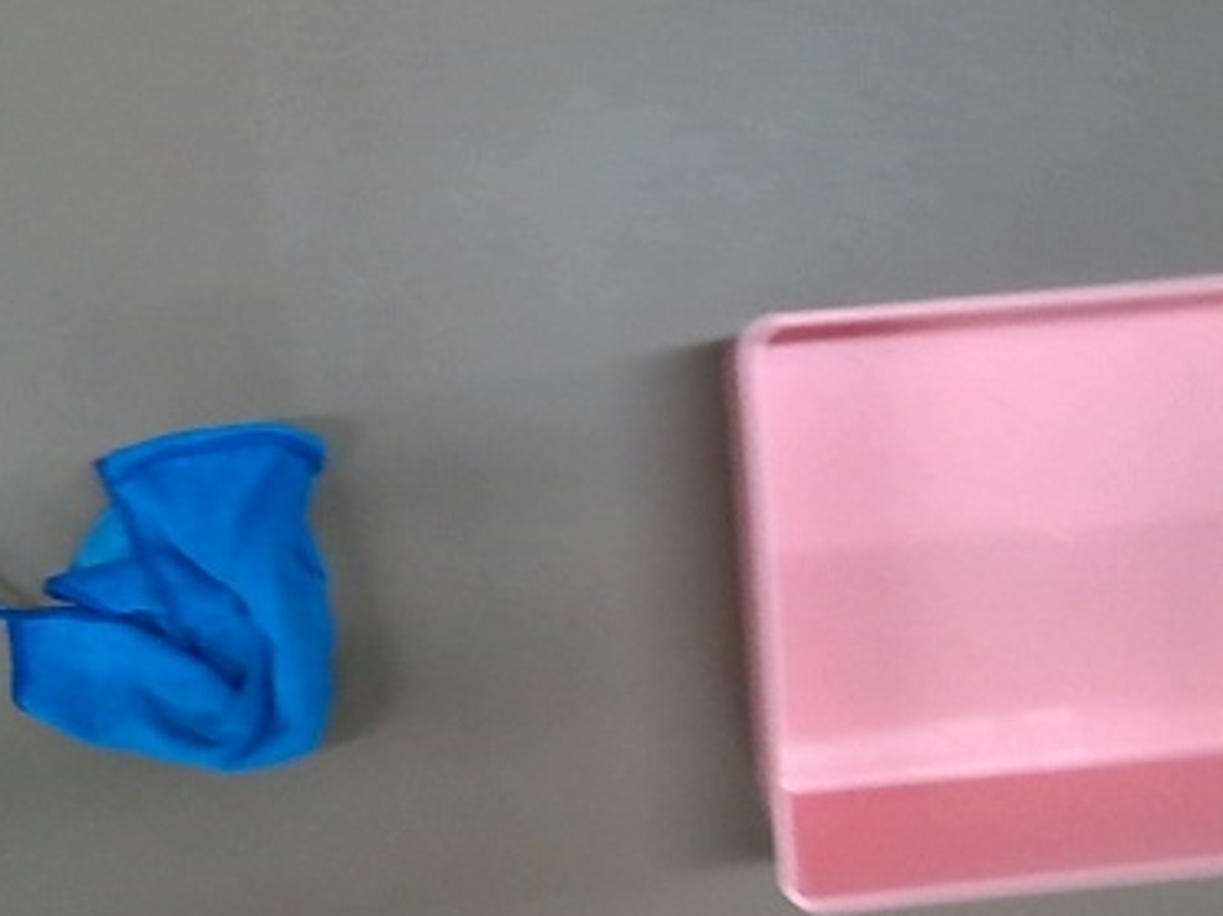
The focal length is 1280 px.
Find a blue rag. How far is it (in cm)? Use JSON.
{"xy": [182, 650], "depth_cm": 58.6}
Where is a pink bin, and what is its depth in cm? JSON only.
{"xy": [1165, 581], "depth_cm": 59.9}
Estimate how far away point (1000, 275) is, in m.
0.58
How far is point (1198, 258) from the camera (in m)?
0.58
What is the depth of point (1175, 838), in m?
0.54
